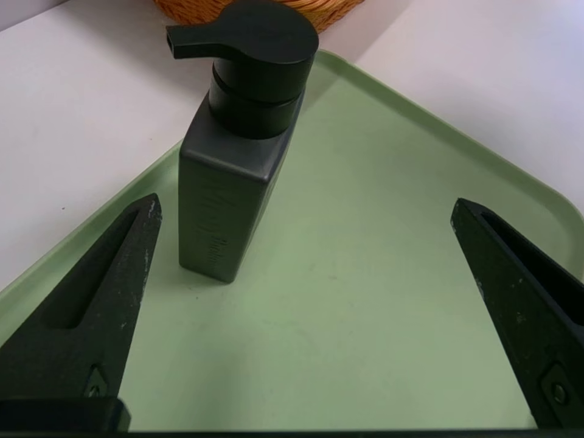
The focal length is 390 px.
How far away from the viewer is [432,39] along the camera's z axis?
40.2 cm

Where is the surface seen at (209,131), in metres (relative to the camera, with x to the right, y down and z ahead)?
(-0.029, -0.031, 0.139)

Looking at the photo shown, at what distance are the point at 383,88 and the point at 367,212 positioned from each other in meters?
0.119

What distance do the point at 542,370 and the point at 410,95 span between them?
0.304 meters

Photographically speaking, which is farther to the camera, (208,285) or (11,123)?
(11,123)

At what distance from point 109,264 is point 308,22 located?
0.096 metres

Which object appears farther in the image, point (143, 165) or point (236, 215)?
point (143, 165)

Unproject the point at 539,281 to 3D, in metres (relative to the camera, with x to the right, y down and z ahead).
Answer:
(0.057, 0.014, 0.091)

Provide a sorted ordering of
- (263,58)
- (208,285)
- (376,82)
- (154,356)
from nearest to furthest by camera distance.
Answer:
(263,58), (154,356), (208,285), (376,82)

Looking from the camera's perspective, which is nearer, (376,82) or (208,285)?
(208,285)

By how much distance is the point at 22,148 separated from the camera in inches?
9.39

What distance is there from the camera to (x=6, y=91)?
25.8 cm

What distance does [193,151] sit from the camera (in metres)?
0.134

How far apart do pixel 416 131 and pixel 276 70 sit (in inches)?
9.11

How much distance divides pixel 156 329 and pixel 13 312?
0.070 m

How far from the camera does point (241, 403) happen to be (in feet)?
0.629

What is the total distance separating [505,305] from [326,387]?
13.2 cm

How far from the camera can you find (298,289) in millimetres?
229

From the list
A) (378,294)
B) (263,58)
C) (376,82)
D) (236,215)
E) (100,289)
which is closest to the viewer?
(100,289)

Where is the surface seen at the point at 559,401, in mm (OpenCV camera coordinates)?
(52, 35, 77)

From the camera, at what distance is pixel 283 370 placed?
204mm

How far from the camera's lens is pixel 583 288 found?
0.279ft

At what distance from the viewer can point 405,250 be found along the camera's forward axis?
26.0cm
